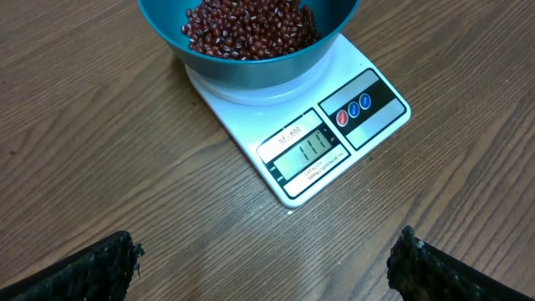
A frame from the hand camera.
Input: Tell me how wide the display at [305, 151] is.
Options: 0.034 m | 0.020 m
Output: 0.020 m
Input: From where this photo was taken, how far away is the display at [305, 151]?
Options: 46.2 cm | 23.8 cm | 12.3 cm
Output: 23.8 cm
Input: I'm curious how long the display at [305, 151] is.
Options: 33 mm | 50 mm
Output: 50 mm
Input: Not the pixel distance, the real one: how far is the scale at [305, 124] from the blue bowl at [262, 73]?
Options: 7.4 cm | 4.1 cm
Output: 7.4 cm
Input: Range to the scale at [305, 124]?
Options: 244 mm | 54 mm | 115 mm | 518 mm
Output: 244 mm
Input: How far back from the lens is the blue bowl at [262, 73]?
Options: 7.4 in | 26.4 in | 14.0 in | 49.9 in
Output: 7.4 in
